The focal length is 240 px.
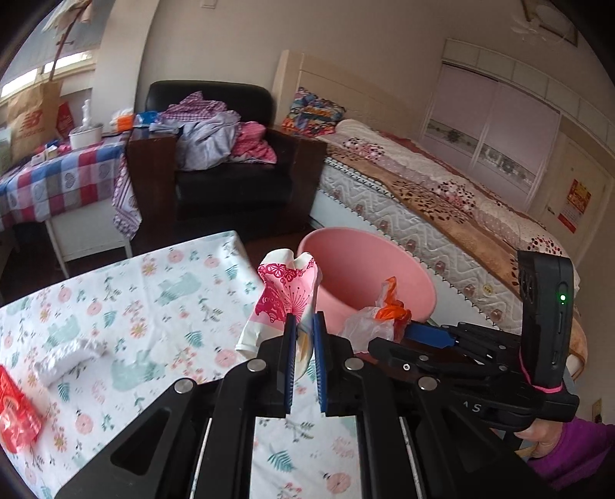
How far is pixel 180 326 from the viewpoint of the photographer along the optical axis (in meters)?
0.23

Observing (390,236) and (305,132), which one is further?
(305,132)

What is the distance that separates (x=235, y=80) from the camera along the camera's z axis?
1161 mm

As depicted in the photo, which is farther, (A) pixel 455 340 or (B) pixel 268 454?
(A) pixel 455 340

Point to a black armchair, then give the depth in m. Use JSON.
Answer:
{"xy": [227, 161], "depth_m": 0.991}

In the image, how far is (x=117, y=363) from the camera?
0.17 m

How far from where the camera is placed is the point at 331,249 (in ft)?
1.42

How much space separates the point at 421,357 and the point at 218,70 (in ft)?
5.52

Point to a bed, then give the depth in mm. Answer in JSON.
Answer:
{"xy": [442, 199], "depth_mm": 957}

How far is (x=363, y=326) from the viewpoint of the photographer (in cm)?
19.1

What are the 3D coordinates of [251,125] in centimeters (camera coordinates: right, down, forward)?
(-27.9, -69.9, 105.8)

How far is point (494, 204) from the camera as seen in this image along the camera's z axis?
35.53 inches

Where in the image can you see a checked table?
[58,172]

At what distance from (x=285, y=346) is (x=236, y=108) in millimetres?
1459

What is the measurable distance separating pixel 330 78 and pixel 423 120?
1.77 m

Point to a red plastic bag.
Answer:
(15, 415)

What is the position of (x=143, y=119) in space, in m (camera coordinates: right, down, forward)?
(-0.765, -0.663, 0.766)

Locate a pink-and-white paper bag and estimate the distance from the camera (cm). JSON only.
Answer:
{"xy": [286, 294], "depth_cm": 15.0}

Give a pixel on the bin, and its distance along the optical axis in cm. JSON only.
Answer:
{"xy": [369, 272], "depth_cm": 45.9}

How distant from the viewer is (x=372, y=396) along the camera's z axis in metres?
0.06

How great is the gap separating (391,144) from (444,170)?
1.250 ft

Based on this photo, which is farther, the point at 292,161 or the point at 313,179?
the point at 313,179

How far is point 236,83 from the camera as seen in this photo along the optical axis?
112.3 centimetres
